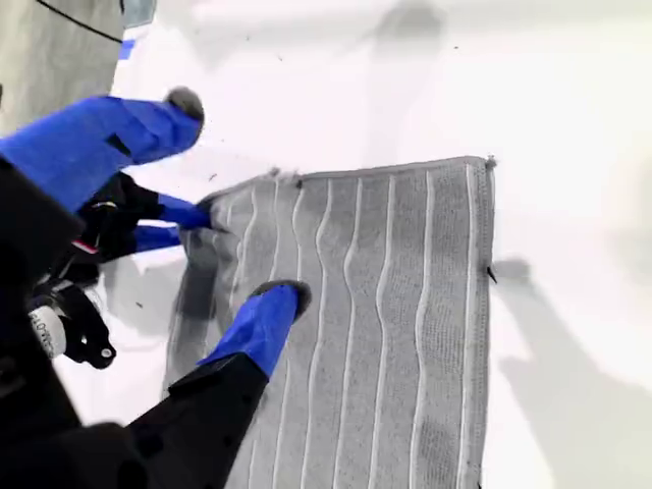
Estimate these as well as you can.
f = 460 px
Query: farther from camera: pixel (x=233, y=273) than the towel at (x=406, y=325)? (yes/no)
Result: yes
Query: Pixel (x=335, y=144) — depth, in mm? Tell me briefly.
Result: The camera sees pixel (x=335, y=144) at a depth of 292 mm.
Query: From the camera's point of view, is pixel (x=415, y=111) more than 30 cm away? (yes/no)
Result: no
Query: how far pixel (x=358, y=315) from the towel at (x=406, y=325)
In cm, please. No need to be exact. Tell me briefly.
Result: The direct distance between pixel (x=358, y=315) and the towel at (x=406, y=325) works out to 3 cm.
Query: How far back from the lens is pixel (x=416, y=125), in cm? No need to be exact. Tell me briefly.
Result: Pixel (x=416, y=125) lies at roughly 26 cm from the camera.
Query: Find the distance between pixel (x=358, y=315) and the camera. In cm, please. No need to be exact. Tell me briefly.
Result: The distance from the camera to pixel (x=358, y=315) is 28 cm.
